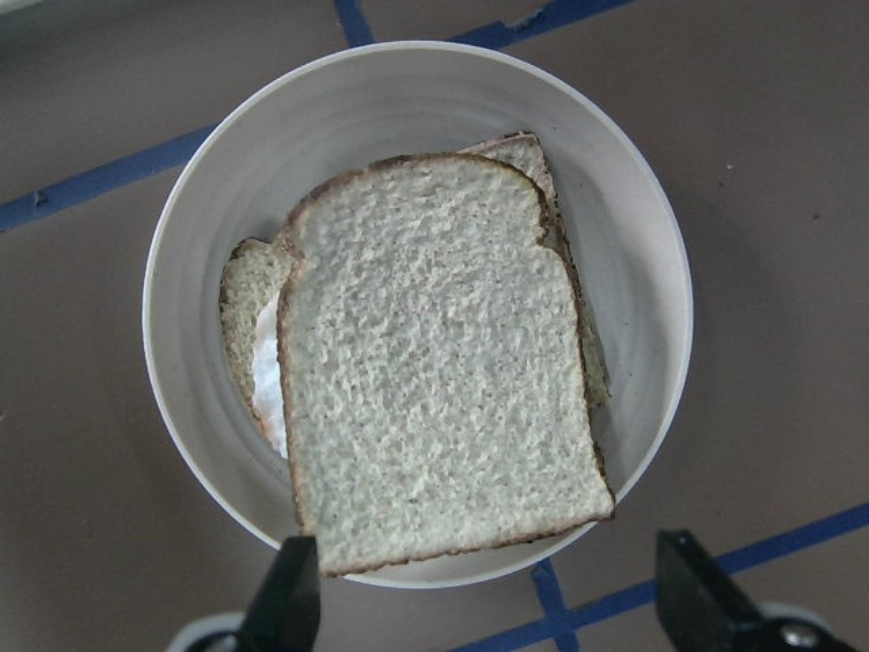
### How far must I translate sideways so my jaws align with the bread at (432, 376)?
My estimate is 14 mm left.

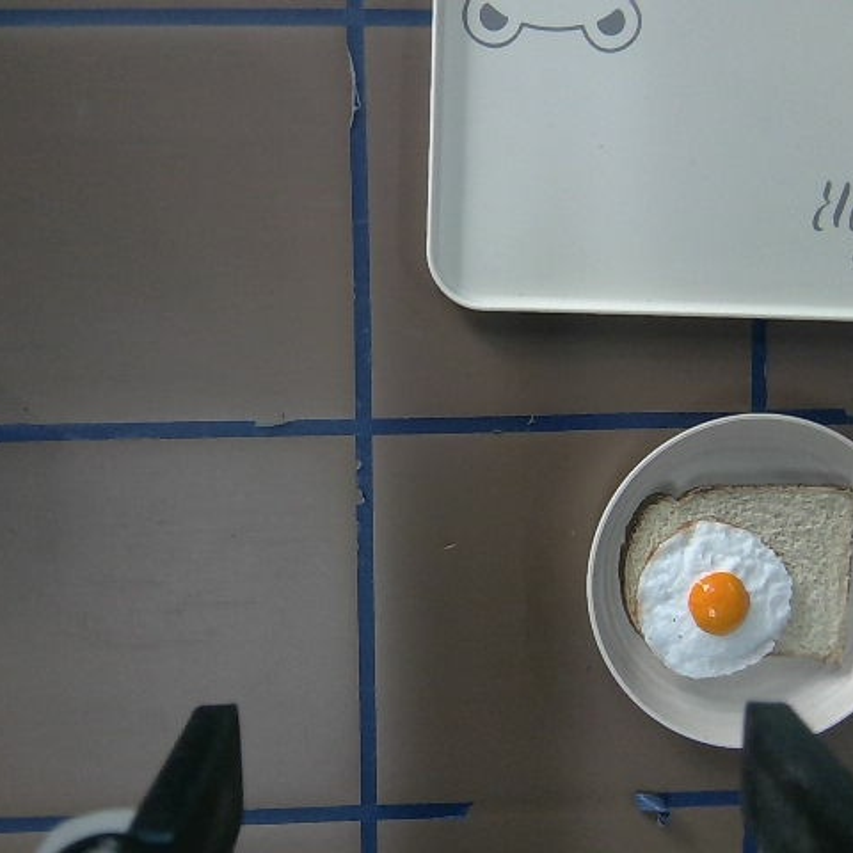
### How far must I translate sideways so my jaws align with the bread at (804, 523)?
My estimate is 213 mm right.

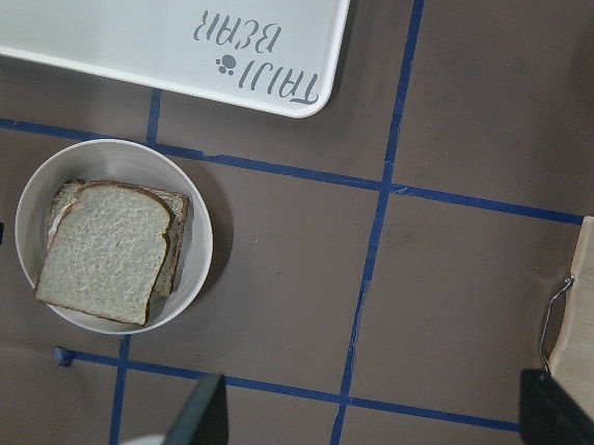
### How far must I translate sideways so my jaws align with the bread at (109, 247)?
My estimate is 232 mm left.

